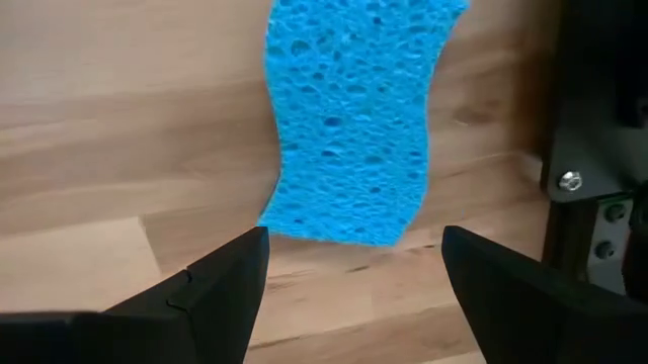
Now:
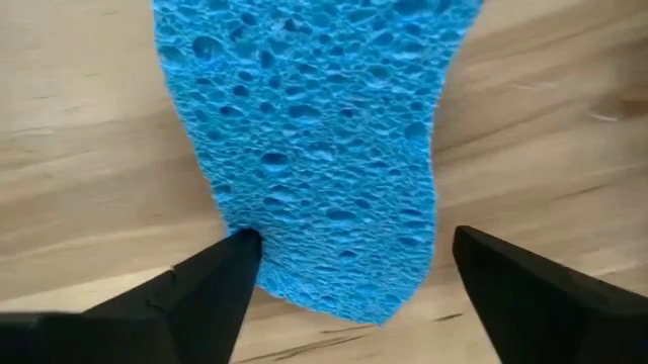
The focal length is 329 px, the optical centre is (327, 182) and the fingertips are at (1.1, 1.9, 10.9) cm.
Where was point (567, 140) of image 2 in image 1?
[439, 136]
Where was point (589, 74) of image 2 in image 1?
[452, 92]
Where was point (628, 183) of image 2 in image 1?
[477, 170]
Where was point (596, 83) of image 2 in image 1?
[456, 99]
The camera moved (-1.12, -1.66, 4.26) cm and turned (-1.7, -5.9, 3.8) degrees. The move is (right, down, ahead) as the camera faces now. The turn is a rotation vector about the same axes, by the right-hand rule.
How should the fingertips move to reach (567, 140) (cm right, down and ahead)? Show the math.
Match in image 1: (439, 136)
Lens distortion: small
Corrected for the turn = (439, 136) rotated by (1.7, 5.9, -3.8) degrees = (475, 115)
Shift in x = 475 - 567 = -92 px
Pixels from centre = 475 - 327 = 148 px
Depth = (focal length × move right - pixels from centre × move ahead) / shift = (329 × (-1.12) - 148 × 4.26) / (-92) = (-368.48 - 630.48) / (-92) = -998.96 / (-92) = 10.9 cm
Right of the camera = (x - centre x) × depth / focal length = (567 - 327) × 10.9 / 329 = 8.0 cm
Down from the camera = (y - centre y) × depth / focal length = (140 - 182) × 10.9 / 329 = -1.4 cm
From the fingertips = (right, down, depth) - fingertips = (8.0, -1.4, 10.9) - (1.1, 1.9, 10.9) = (6.9, -3.3, 0.0) cm
Between the fingers? no
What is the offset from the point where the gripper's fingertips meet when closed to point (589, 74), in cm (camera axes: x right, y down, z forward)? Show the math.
Match in image 1: (452, 92)
Lens distortion: small
Corrected for the turn = (452, 92) rotated by (1.7, 5.9, -3.8) degrees = (487, 67)
Shift in x = 487 - 589 = -102 px
Pixels from centre = 487 - 327 = 160 px
Depth = (focal length × move right - pixels from centre × move ahead) / shift = (329 × (-1.12) - 160 × 4.26) / (-102) = (-368.48 - 681.6) / (-102) = -1050.08 / (-102) = 10.3 cm
Right of the camera ≈ 8.3 cm
Down from the camera ≈ -3.5 cm
From the fingertips = (right, down, depth) - fingertips = (8.3, -3.5, 10.3) - (1.1, 1.9, 10.9) = (7.2, -5.4, -0.6) cm
Between the fingers? no
